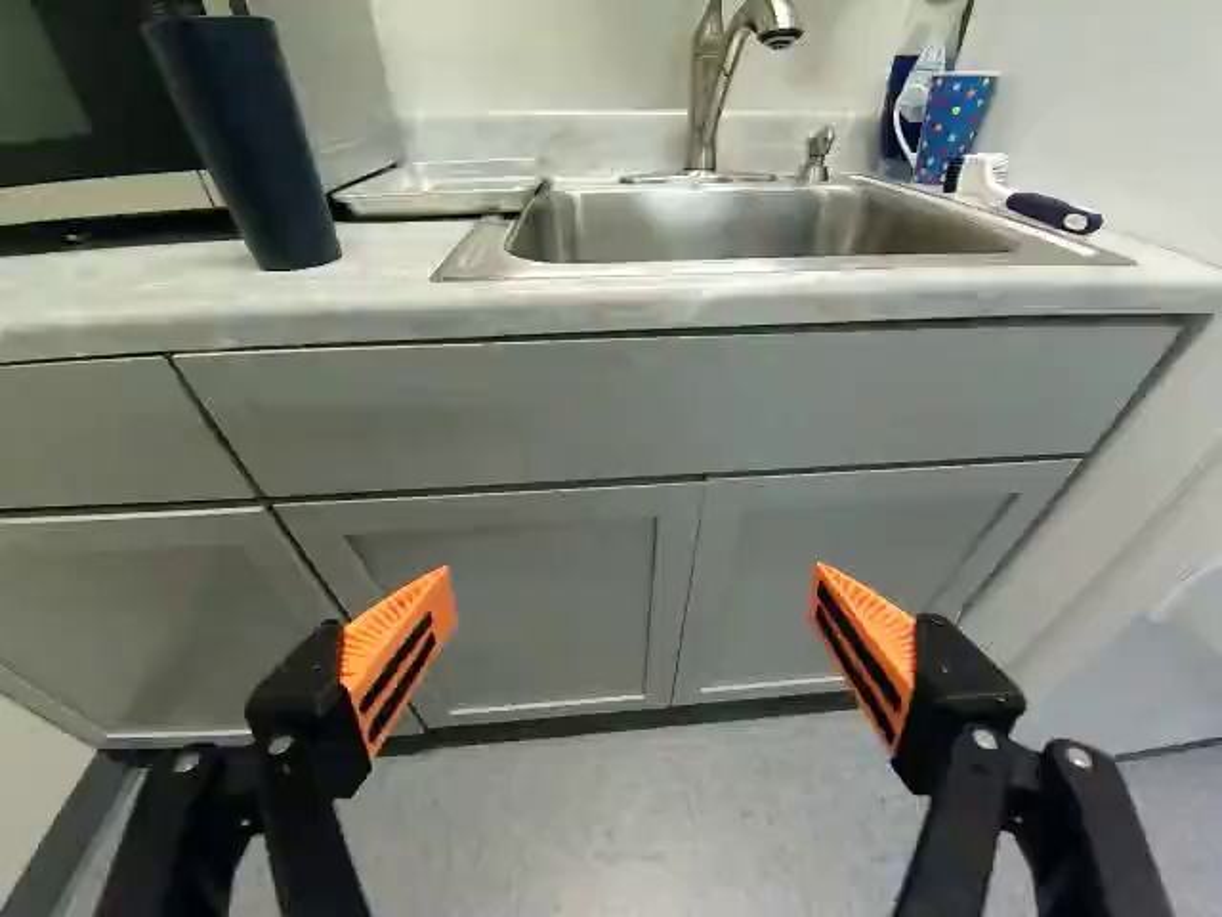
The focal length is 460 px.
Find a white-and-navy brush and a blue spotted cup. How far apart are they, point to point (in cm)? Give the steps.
White-and-navy brush: at (1054, 213), depth ≈ 50.9 cm
Blue spotted cup: at (955, 125), depth ≈ 67.0 cm
Offset in the image plane ≈ 22.9 cm
Depth offset = 67.0 - 50.9 = 16.1 cm
Distance = sqrt(offset in the image plane^2 + depth offset^2) = sqrt(22.9^2 + 16.1^2) = 28.0 cm
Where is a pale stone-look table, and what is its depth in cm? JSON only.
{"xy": [373, 287], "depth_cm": 36.7}
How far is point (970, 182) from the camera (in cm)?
65.8
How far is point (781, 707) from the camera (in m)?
0.95
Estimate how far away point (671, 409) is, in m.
0.44
